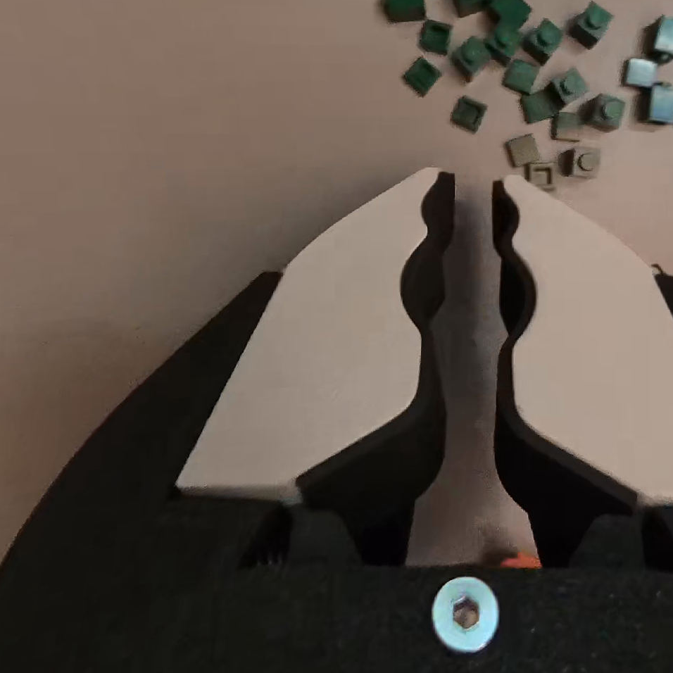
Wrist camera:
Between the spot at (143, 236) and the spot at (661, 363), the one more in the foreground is the spot at (661, 363).
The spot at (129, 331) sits 181 millimetres from the camera.
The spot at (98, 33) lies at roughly 163 millimetres from the camera.
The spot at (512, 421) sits 71 millimetres from the camera.
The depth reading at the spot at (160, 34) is 160 millimetres.
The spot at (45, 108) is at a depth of 170 millimetres.
